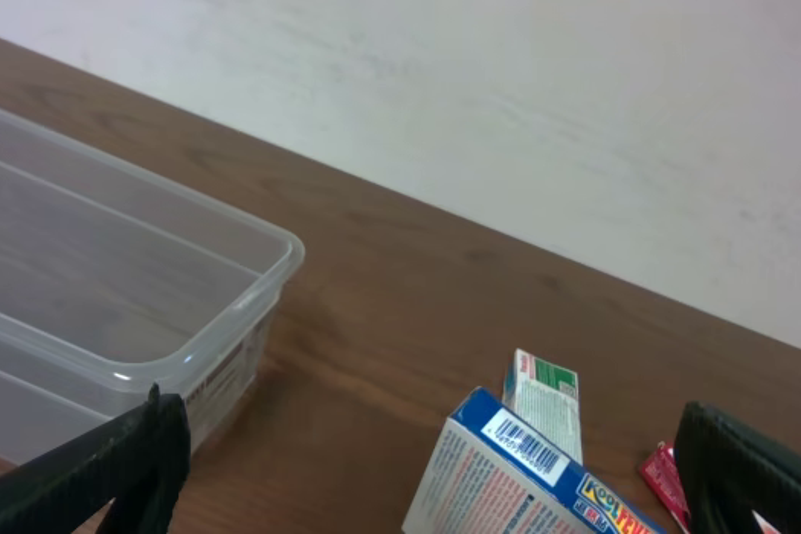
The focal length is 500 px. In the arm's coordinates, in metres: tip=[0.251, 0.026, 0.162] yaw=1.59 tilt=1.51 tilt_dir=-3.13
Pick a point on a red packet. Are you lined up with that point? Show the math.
Red packet: pixel (659, 473)
Spot straight below the gripper: below the image
Offset right in the image ≈ 0.203 m
Offset up in the image ≈ 0.160 m
Image right, in the arm's axes = (cos(yaw), sin(yaw)) = (cos(1.59), sin(1.59)) = (-0.019, 1.000)
Image up, in the arm's axes = (-sin(yaw), cos(yaw)) = (-1.000, -0.019)
Move = offset right · image right + offset up · image up = 0.203 · (-0.019, 1.000) + 0.160 · (-1.000, -0.019) = (-0.164, 0.200) m
New position = tip + move = (0.251, 0.026) + (-0.164, 0.200) = (0.087, 0.226) m
Distance to move = √((-0.164)² + 0.200²) = 0.259 m
Lined up (within 0.02 m)? 0.259 ≥ 0.02, so no
